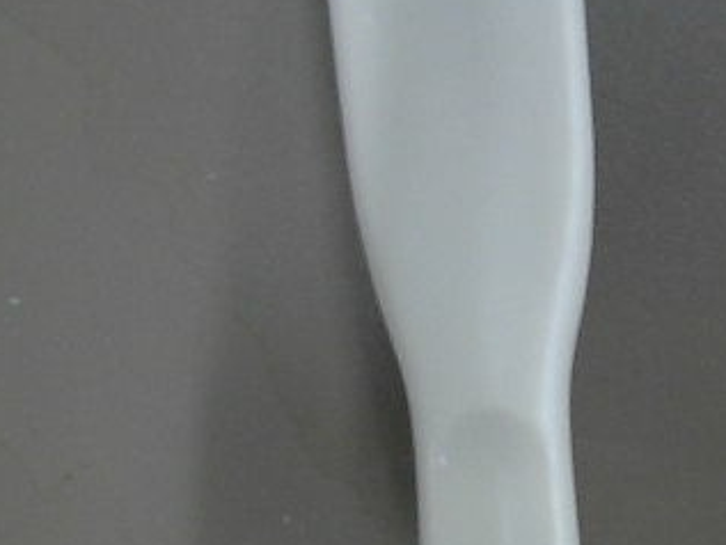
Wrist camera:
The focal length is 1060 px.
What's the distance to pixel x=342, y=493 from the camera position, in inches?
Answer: Roughly 8.5 inches.
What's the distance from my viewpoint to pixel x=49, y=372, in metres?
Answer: It's roughly 0.226 metres from the lens.
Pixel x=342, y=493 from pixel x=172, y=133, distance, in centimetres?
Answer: Somewhere around 8.1 centimetres.
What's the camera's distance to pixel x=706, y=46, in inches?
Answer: Approximately 8.2 inches.
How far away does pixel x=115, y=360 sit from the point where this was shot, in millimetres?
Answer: 224 millimetres, roughly.
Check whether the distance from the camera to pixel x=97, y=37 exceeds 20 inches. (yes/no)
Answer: No.
